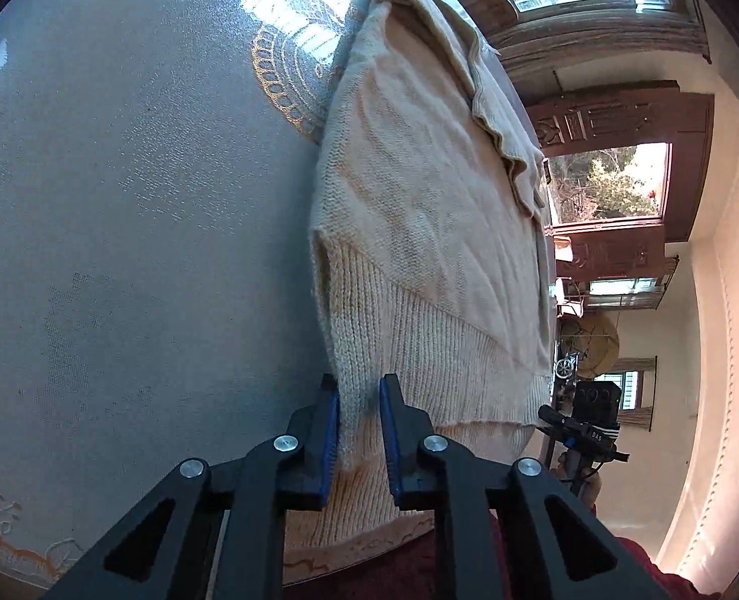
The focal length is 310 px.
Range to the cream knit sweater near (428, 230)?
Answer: Around 16.9 cm.
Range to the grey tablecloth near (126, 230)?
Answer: Around 7.0 cm.
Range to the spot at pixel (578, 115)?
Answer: Around 197.6 cm.
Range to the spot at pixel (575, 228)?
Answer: Around 360.5 cm.
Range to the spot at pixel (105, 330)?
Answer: Around 6.5 cm.
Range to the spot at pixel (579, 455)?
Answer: Around 29.1 cm.
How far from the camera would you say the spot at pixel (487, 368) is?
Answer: 23.1 cm, roughly.
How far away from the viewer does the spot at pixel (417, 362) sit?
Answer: Somewhere near 15.7 cm.
